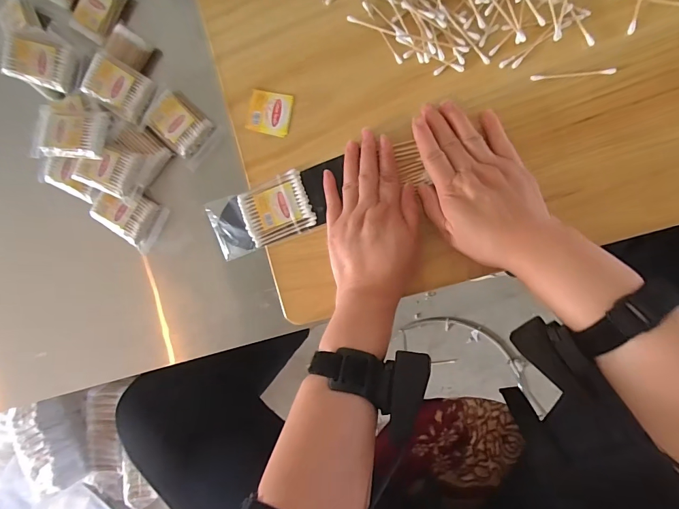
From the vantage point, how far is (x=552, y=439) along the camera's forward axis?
40.0 cm

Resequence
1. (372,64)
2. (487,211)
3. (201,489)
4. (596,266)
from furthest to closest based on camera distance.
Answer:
(201,489) > (372,64) > (487,211) > (596,266)

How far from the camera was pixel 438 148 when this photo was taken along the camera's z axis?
364 mm

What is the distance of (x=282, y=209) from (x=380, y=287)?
0.451 ft

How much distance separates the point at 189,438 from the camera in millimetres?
538

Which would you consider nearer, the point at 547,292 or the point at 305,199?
the point at 547,292

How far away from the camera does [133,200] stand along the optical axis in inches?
18.82

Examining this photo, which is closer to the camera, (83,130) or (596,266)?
(596,266)

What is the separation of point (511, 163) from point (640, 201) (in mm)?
126

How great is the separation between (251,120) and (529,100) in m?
0.278

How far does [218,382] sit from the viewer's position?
23.08 inches

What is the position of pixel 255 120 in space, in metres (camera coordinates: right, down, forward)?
(-0.090, -0.144, 0.413)

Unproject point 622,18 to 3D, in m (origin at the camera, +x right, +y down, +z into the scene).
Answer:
(0.259, -0.216, 0.354)

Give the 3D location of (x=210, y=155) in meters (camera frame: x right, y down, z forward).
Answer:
(-0.157, -0.121, 0.472)

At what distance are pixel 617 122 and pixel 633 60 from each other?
57 mm

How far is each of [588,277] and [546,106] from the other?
0.572 ft

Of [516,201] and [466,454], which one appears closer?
[516,201]

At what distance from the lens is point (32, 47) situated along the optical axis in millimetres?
469

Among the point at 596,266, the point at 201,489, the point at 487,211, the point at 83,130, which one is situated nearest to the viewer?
the point at 596,266

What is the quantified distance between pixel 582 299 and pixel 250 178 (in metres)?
0.330

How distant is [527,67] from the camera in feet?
1.206

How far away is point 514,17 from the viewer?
363 millimetres

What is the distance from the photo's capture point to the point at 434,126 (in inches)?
14.62
